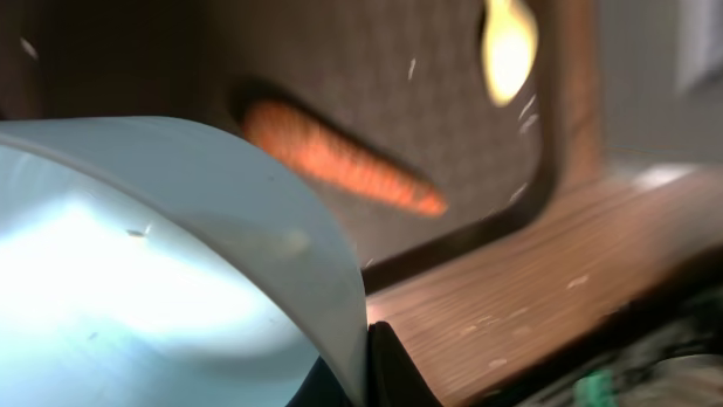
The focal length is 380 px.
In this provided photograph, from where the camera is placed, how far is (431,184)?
0.786 ft

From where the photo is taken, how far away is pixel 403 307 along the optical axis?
258 mm

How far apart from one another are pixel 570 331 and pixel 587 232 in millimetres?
90

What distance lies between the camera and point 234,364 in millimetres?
128

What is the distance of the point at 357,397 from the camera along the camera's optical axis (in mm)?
65

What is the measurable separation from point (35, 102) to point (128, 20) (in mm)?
53

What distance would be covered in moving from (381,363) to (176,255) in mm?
79

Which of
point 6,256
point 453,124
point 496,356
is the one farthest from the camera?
point 496,356

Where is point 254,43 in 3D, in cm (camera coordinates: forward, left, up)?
(18.6, 5.3, 7.8)

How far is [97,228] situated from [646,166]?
0.301 m

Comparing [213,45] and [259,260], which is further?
[213,45]

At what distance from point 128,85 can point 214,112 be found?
0.039 meters

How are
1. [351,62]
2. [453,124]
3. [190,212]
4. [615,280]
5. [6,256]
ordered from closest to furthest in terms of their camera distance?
[190,212] → [6,256] → [351,62] → [453,124] → [615,280]

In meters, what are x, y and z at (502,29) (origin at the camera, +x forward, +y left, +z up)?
(0.221, -0.082, 0.101)

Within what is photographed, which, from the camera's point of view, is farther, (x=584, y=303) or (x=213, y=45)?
(x=584, y=303)

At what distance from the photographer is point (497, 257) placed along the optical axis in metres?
0.274

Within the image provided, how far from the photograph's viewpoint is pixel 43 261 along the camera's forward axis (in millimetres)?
108

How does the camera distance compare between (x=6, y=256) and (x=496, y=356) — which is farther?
(x=496, y=356)

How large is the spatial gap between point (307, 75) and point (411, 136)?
7.0 cm

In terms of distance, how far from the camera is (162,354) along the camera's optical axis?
0.128 meters

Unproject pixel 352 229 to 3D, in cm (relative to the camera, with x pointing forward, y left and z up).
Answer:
(23.0, 0.5, -1.6)

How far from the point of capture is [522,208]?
10.50 inches

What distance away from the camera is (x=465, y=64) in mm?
226
